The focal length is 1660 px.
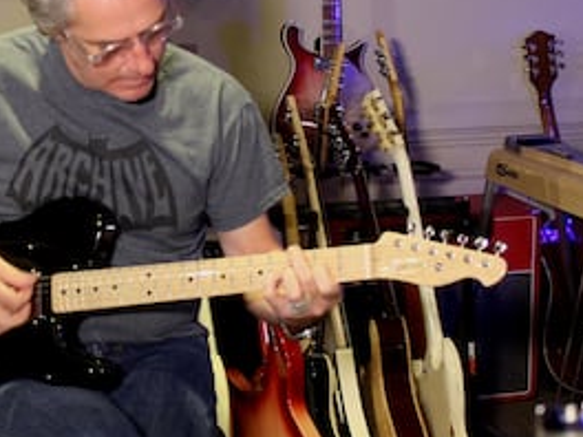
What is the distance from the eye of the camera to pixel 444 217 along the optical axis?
13.6 feet

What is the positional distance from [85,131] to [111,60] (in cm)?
16

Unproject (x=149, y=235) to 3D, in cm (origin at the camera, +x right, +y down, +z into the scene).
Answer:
(-23, 3, 265)

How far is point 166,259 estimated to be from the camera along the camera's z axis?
266 centimetres

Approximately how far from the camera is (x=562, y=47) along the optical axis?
14.6ft

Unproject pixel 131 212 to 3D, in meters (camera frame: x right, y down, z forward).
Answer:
(-0.25, -0.01, 2.63)

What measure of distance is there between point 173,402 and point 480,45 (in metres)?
2.10

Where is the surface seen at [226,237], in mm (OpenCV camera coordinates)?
(-106, 31, 2699)

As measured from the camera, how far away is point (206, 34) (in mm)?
4146

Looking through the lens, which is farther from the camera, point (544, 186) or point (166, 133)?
point (544, 186)

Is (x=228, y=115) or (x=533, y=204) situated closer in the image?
(x=228, y=115)

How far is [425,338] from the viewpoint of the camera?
13.2 feet

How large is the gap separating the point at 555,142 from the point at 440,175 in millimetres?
361

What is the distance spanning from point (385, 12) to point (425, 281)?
1849 millimetres

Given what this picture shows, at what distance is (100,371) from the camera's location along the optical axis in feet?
8.38

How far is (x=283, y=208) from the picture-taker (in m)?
3.73

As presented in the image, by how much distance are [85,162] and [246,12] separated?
1.61 metres

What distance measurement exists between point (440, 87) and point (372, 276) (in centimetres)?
188

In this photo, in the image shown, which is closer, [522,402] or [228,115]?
[228,115]

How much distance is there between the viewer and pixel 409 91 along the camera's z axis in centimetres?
435

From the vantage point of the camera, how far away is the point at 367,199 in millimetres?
3890
